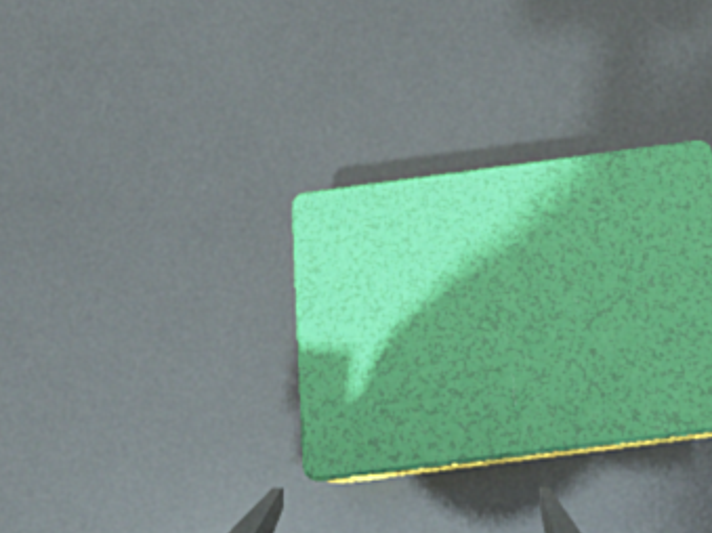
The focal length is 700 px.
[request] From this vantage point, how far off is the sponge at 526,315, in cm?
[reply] 16.7 centimeters
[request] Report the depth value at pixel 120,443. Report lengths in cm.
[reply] 20.4 centimeters
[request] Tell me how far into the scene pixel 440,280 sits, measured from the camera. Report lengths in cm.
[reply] 17.3 centimeters
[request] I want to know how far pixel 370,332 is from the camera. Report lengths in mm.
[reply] 172 millimeters
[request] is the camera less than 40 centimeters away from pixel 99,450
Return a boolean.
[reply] True
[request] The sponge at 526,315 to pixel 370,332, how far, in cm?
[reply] 3.8 centimeters
